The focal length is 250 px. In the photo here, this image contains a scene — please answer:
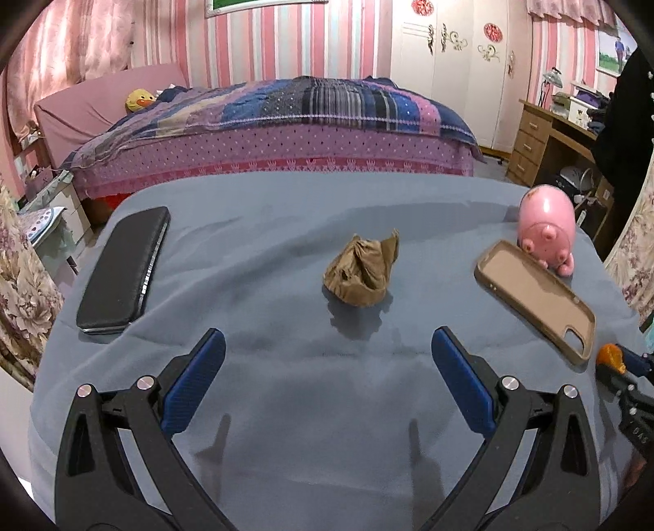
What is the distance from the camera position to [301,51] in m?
1.964

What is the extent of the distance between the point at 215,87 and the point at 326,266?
119.83 inches

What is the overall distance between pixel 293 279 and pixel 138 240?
166 millimetres

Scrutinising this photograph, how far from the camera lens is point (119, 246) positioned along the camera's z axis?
0.193 m

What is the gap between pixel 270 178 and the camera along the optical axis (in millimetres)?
297

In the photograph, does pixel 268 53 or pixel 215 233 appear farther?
pixel 268 53

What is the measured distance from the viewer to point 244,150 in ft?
2.836

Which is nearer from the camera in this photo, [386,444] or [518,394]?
[518,394]

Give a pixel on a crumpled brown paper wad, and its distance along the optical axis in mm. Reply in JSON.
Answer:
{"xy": [363, 271], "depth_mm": 157}

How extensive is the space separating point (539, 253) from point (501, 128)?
269.0 centimetres

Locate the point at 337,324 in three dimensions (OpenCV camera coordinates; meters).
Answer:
(0.007, 0.043, 0.163)

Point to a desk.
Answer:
(563, 139)

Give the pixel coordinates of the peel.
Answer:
[610, 357]

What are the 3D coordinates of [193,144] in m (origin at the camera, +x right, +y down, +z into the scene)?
(-0.527, -0.457, 0.828)

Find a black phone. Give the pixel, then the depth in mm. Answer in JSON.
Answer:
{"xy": [122, 270], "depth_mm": 173}

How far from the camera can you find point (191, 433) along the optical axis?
0.103 metres

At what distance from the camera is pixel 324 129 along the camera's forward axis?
0.822 metres

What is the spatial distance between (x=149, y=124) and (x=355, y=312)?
4.010ft

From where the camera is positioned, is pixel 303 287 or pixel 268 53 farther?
pixel 268 53

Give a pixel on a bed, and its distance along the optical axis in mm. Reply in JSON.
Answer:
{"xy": [286, 119], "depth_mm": 797}

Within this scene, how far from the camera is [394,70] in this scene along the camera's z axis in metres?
1.653

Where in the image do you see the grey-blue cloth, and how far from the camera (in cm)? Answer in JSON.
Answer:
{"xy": [286, 408], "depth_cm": 12.2}

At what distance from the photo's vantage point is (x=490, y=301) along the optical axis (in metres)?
0.174
